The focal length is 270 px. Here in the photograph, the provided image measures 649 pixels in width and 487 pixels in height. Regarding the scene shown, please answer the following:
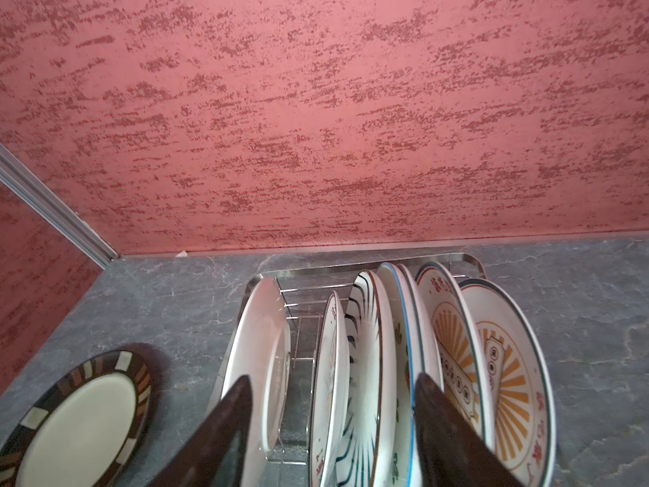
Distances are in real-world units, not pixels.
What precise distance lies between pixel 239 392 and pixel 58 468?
507 millimetres

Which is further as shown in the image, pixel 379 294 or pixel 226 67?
pixel 226 67

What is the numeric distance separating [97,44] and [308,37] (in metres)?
0.29

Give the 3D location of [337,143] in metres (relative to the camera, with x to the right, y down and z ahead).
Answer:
(0.019, -0.141, 0.410)

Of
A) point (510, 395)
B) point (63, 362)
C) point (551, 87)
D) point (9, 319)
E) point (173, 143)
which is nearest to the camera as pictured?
point (510, 395)

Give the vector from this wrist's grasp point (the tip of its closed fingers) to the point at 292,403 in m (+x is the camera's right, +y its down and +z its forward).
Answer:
(-0.044, 0.155, 0.284)

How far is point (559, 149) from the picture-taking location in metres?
0.37

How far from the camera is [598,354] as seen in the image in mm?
332

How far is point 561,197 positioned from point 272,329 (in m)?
0.47

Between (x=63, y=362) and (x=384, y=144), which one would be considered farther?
(x=63, y=362)

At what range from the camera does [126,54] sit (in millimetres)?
367

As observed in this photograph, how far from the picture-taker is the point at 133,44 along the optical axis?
1.169ft

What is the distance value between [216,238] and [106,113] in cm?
28.2

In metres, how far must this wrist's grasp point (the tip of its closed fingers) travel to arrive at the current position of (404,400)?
0.11

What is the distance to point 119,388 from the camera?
1.439 feet

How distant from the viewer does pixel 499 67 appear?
12.34 inches

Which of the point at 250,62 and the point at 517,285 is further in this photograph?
the point at 517,285

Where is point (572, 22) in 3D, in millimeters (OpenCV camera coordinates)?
(260, -217, 277)

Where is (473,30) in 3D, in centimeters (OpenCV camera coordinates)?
(16.4, -21.9, 29.2)

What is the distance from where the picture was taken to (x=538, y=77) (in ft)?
1.03

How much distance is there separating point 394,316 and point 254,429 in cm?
14.2

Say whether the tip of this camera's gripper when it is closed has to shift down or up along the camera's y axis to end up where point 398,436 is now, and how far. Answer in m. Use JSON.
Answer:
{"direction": "down", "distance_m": 0.066}

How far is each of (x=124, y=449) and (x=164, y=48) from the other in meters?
0.49

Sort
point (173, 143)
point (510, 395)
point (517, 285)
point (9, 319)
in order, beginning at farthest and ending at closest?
1. point (9, 319)
2. point (173, 143)
3. point (517, 285)
4. point (510, 395)

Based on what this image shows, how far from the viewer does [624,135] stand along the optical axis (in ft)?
1.14

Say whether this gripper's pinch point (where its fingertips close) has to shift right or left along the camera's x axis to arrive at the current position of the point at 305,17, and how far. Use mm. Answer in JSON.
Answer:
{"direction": "left", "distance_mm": 22}

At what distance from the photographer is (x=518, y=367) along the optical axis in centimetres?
21.4
